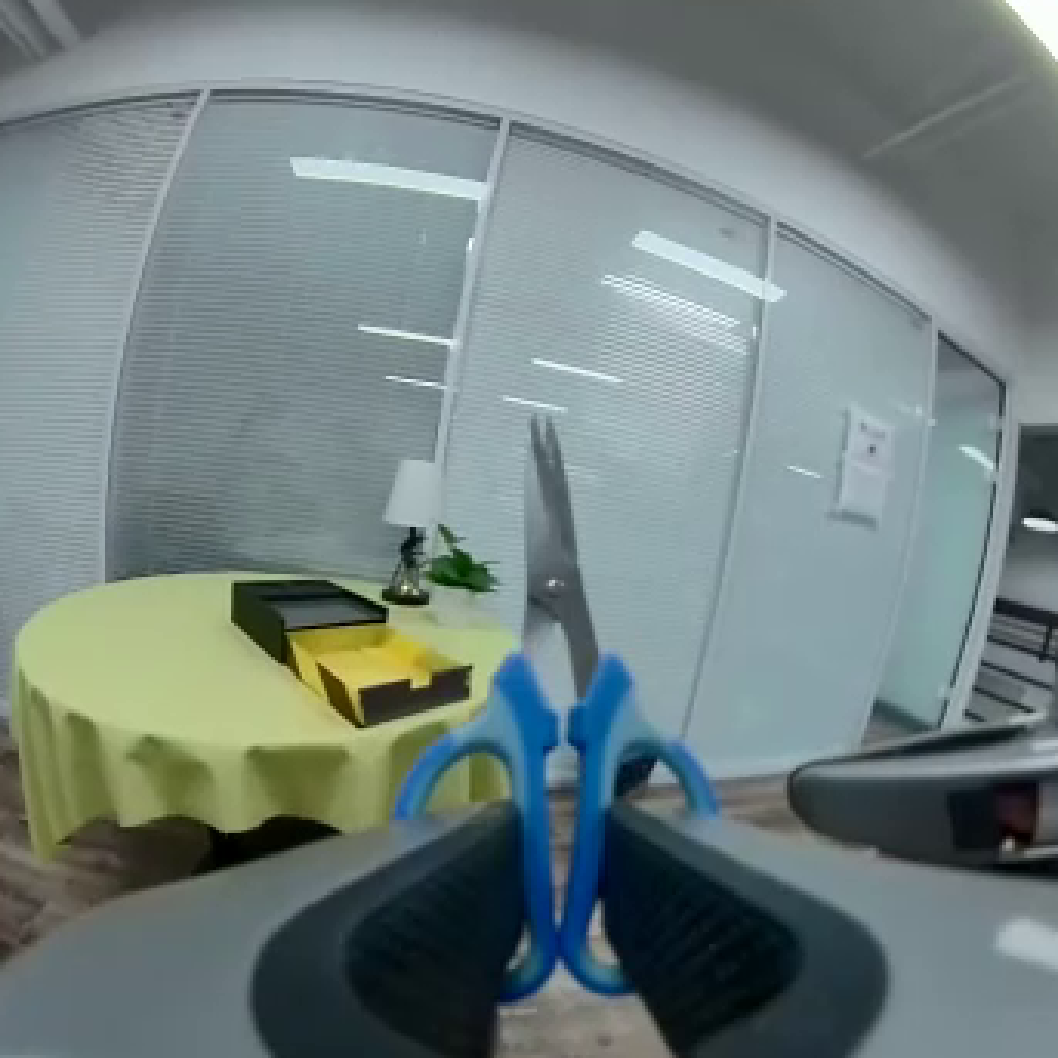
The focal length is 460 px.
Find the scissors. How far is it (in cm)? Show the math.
Position in the image: (615, 741)
Endpoints: (405, 781), (631, 683)
Size in the image = √((631 - 405)² + (781 - 683)²) = 246 px
Real size ≈ 6.0 cm
Distance from the camera = focal length × real size / size in the image = 460 × 6.0 / 246 = 11.2 cm
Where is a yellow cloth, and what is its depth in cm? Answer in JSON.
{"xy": [149, 707], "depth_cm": 45.6}
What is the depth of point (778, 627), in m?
1.847
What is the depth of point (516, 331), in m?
1.406
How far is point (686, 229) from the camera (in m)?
1.474
